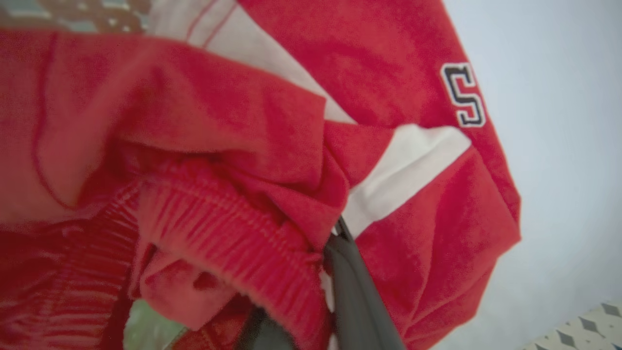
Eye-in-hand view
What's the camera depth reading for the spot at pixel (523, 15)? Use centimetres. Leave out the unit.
9.0
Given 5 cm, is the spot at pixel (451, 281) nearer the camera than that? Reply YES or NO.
NO
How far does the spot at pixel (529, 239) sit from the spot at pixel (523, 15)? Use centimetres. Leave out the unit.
10.0
